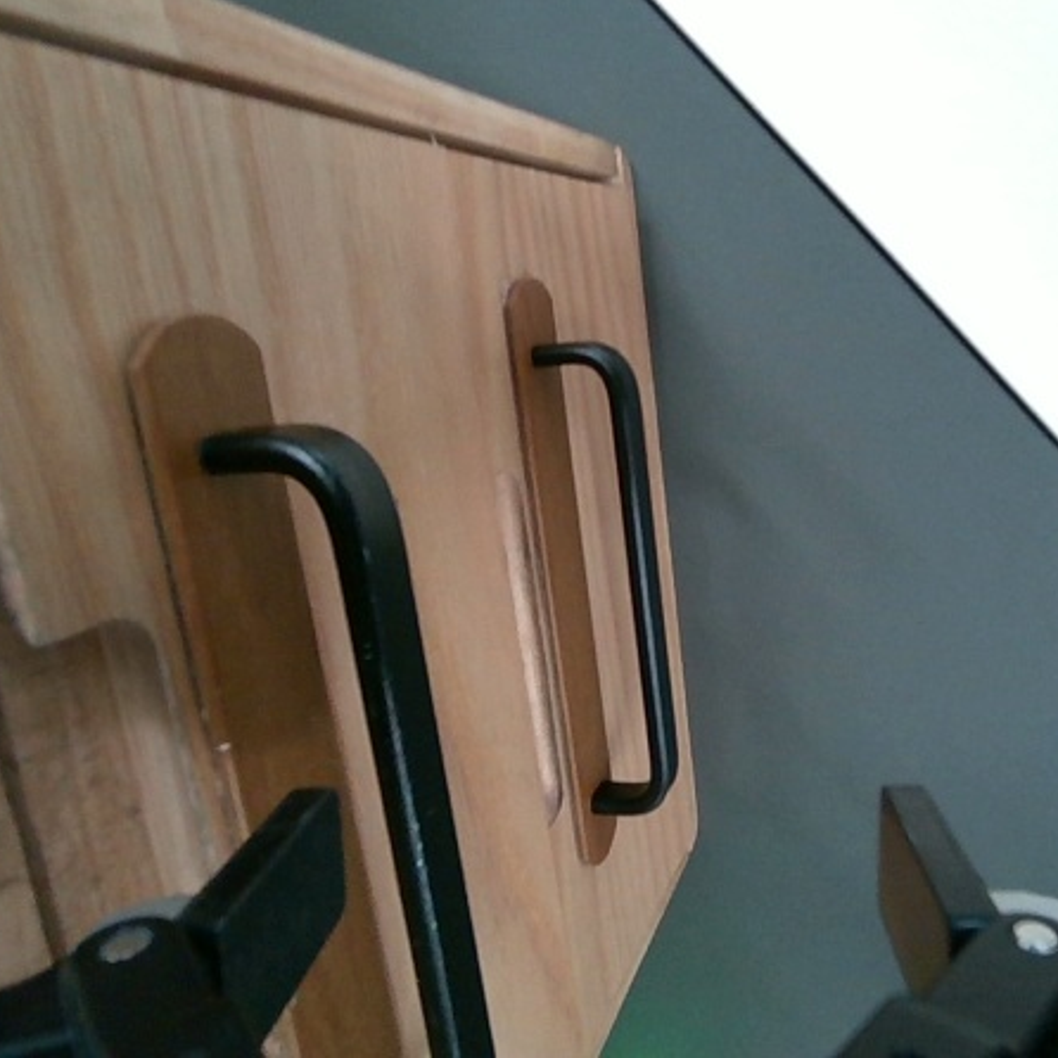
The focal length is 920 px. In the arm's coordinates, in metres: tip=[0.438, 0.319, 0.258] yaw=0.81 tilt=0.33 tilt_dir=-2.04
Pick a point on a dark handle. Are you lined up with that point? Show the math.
Dark handle: pixel (625, 798)
Going straight down, the gripper lands at: (834, 472)
Error right in the picture: about -0.055 m
Error up in the picture: about -0.095 m
Picture right, in the arm's axes = (cos(yaw), sin(yaw)) = (cos(0.81), sin(0.81)) = (0.689, 0.724)
Picture up, in the arm's axes = (-sin(yaw), cos(yaw)) = (-0.724, 0.689)
Move = error right * picture right + error up * picture up = -0.055 * (0.689, 0.724) + (-0.095) * (-0.724, 0.689) = (0.031, -0.105) m
Target = tip + move = (0.438, 0.319) + (0.031, -0.105) = (0.469, 0.214) m
Length of the move = sqrt(0.031^2 + (-0.105)^2) = 0.109 m
Lined up (within 0.02 m)? 0.109 >= 0.02, so no
